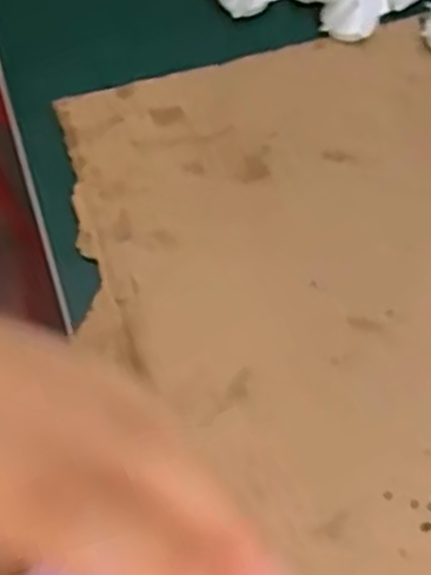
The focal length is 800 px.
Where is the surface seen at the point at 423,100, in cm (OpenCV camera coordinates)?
(10.0, -8.9, 38.9)

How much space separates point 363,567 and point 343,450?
0.046m

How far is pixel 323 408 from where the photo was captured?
1.078ft

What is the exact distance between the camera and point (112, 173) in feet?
1.204

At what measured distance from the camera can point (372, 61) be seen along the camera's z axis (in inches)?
15.64

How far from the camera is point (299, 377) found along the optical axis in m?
0.333

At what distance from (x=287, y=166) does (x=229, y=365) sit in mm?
99

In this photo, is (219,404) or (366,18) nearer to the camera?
(219,404)

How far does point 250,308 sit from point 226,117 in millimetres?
96

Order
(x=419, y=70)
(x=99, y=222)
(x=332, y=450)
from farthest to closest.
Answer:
(x=419, y=70) > (x=99, y=222) > (x=332, y=450)

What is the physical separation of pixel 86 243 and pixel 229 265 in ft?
0.207

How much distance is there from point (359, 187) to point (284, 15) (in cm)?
10.1

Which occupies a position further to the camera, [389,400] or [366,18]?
[366,18]

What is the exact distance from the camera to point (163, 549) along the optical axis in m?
0.149

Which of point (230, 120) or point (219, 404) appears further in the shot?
point (230, 120)

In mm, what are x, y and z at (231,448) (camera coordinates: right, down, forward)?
(7, 65, 321)

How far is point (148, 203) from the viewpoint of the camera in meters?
0.364

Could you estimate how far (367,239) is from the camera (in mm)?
358

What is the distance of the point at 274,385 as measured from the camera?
33.2 centimetres

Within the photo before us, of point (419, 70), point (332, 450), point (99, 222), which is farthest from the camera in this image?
point (419, 70)

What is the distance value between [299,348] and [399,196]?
0.283ft

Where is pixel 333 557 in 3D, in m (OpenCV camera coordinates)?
(0.046, 0.105, 0.305)

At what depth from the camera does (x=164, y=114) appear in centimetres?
38.2
